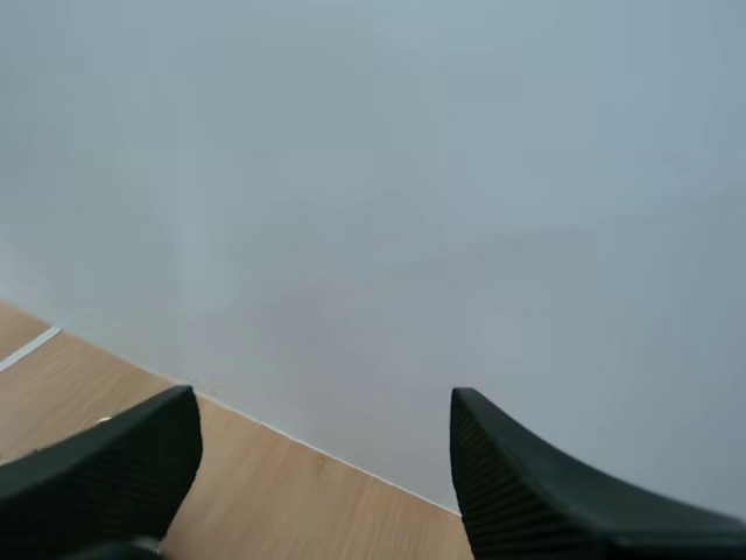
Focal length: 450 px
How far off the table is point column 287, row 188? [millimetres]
It's 281 millimetres up.
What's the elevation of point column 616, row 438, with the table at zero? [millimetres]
Its height is 180 millimetres.
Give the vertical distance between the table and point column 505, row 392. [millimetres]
It's 182 millimetres up.
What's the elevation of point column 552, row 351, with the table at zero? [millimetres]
It's 232 millimetres up.
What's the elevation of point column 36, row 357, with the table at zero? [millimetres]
Its height is 0 millimetres.
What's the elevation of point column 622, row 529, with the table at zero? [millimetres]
It's 364 millimetres up.
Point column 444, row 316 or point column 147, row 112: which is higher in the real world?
It's point column 147, row 112.
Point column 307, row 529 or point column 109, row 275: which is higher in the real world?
It's point column 109, row 275.
